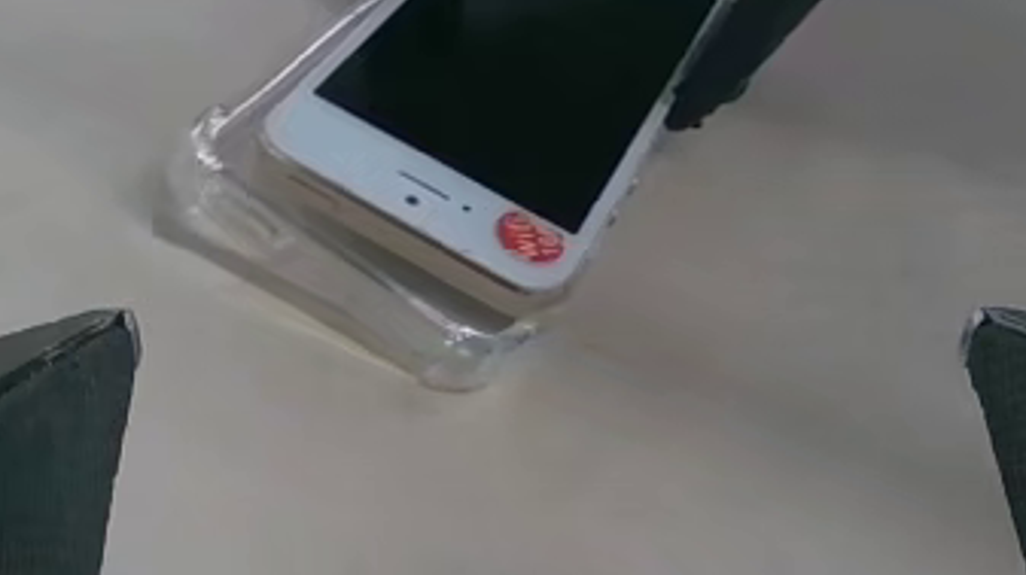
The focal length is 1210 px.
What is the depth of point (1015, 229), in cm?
22.0
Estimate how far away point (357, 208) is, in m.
0.18
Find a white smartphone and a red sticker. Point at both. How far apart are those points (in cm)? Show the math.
White smartphone: pixel (482, 123), depth ≈ 20.0 cm
Red sticker: pixel (528, 238), depth ≈ 18.4 cm
Difference across the image ≈ 2.1 cm
Depth difference = 20.0 − 18.4 = 1.6 cm
Straight-line distance = √(difference across the image² + depth difference²) = √(2.1² + 1.6²) = 2.6 cm
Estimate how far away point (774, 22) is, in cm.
20.9
